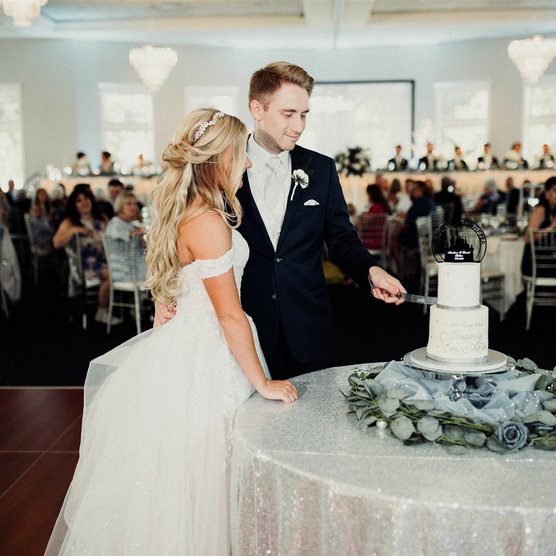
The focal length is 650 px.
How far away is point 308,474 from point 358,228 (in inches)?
298

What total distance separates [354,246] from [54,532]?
1.34 metres

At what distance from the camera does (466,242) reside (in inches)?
60.1

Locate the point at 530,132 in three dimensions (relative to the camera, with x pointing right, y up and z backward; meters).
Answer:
(5.73, 3.31, -14.83)

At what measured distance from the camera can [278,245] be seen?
2.21 metres

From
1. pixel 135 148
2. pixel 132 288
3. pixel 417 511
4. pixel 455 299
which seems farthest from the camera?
pixel 135 148

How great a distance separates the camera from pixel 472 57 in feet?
48.0

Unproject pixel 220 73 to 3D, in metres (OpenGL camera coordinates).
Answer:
(-1.32, 4.67, -14.89)

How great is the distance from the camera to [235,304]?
68.5 inches

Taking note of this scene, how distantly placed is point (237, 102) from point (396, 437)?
47.6ft

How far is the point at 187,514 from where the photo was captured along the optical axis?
64.7 inches

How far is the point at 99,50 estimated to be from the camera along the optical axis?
45.7 feet

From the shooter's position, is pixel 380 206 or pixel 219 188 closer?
pixel 219 188

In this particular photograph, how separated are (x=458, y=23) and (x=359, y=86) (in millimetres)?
3135

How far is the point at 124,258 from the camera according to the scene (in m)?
5.97

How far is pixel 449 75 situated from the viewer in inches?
583

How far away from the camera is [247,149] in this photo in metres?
2.32

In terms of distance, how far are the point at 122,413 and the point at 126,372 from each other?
0.13 meters

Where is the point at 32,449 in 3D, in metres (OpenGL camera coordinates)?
(-1.29, -0.90, -3.44)

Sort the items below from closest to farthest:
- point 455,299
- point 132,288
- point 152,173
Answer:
point 455,299
point 132,288
point 152,173

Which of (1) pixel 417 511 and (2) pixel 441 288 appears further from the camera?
(2) pixel 441 288

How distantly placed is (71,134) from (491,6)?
8748 mm

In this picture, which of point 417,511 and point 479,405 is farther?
point 479,405
